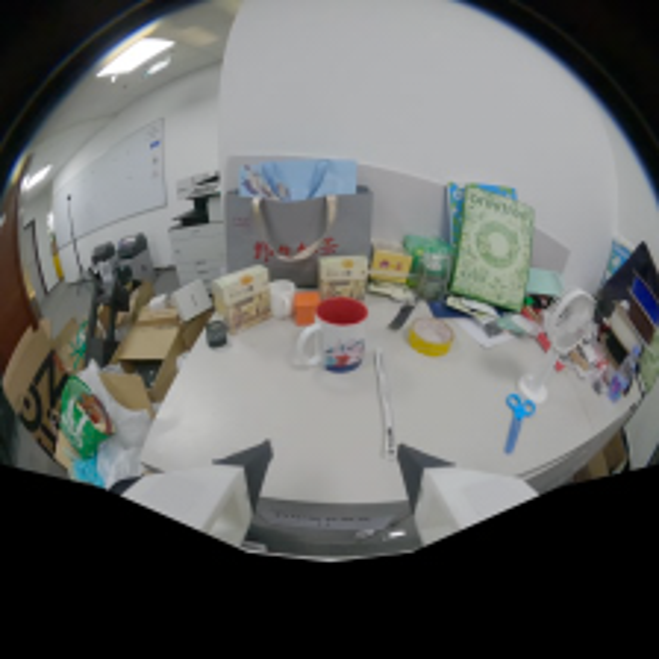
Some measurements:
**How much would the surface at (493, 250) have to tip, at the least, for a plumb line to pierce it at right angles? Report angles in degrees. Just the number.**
67

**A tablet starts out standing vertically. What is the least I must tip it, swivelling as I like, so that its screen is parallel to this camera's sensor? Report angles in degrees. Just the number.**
37

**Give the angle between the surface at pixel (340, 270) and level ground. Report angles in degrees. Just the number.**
85

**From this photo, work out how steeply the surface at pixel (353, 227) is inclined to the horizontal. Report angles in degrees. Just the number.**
89

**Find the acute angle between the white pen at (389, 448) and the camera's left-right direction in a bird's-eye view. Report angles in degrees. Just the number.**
88

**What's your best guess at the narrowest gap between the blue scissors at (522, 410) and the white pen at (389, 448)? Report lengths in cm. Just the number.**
17.0

